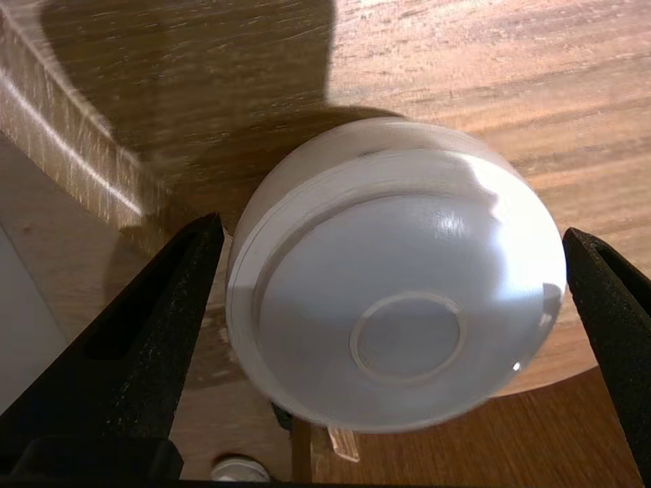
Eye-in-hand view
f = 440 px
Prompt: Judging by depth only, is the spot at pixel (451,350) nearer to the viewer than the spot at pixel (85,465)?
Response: No

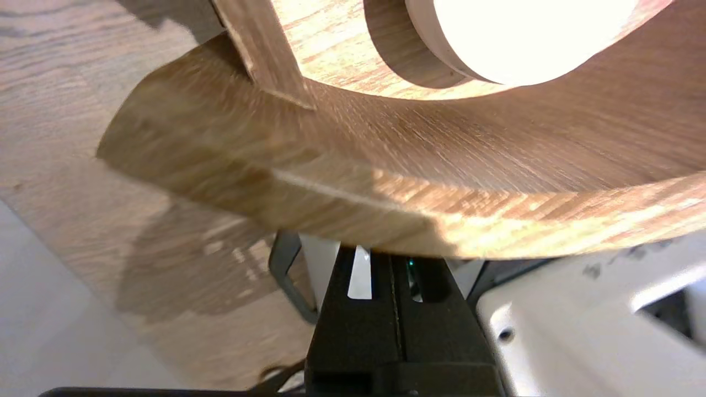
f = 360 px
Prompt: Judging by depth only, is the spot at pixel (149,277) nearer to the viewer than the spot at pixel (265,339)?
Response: Yes

